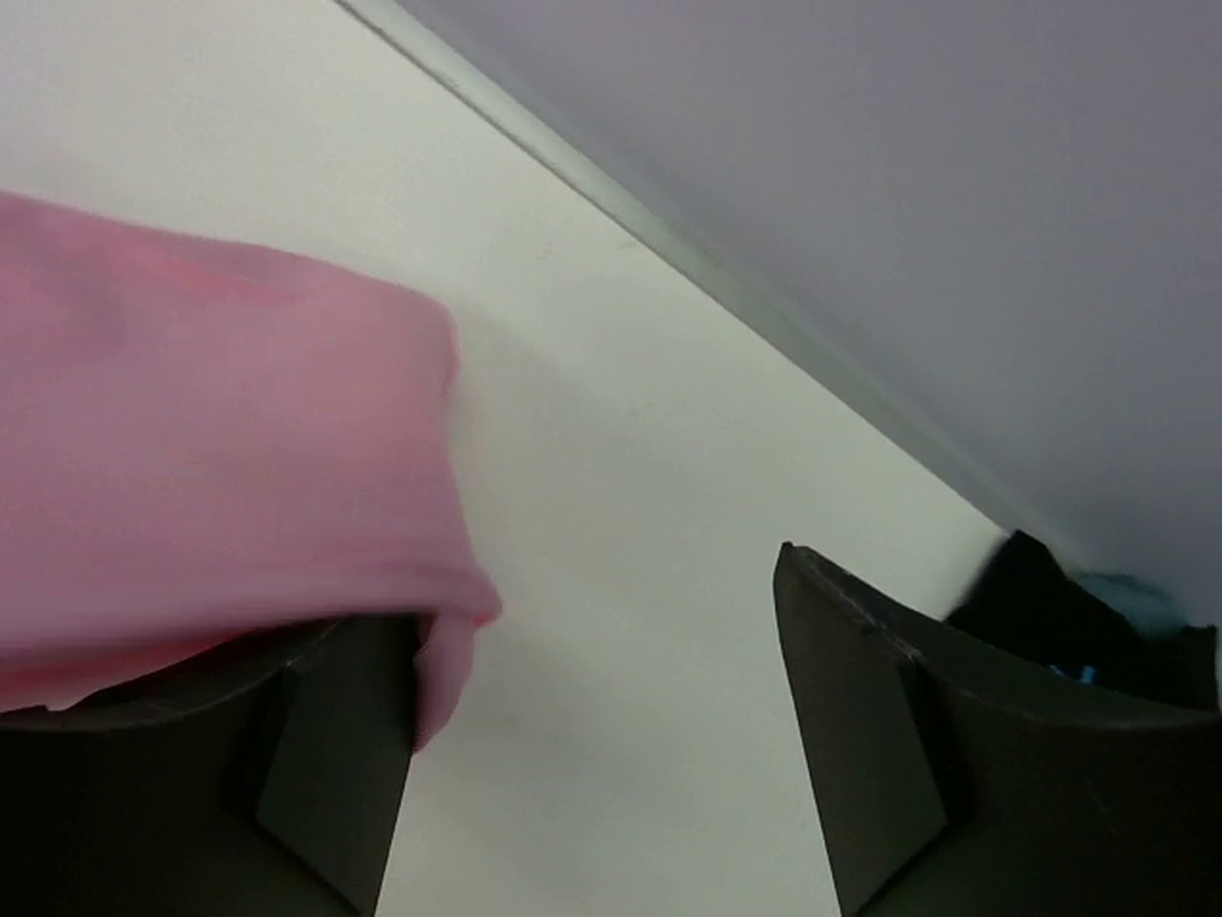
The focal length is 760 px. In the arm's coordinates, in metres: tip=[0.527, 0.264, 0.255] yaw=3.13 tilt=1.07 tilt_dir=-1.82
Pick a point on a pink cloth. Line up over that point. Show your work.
Pink cloth: at (226, 463)
Spot straight below the gripper: (421, 574)
Offset right in the image ≈ -0.089 m
Offset up in the image ≈ 0.046 m
Image right, in the arm's axes = (cos(yaw), sin(yaw)) = (cos(3.13), sin(3.13)) = (-1.000, 0.012)
Image up, in the arm's axes = (-sin(yaw), cos(yaw)) = (-0.012, -1.000)
Move = offset right * image right + offset up * image up = -0.089 * (-1.000, 0.012) + 0.046 * (-0.012, -1.000) = (0.088, -0.047) m
Goal = tip + move = (0.527, 0.264) + (0.088, -0.047) = (0.615, 0.217) m
Length of the move = sqrt(0.088^2 + (-0.047)^2) = 0.100 m
Lined up before the move (within 0.02 m)? 0.100 >= 0.02, so no
